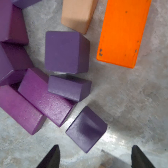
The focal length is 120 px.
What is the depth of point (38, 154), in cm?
14.7
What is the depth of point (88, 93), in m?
0.12
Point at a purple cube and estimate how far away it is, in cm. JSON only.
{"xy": [86, 129], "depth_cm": 11.0}
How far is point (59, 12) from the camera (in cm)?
11.8
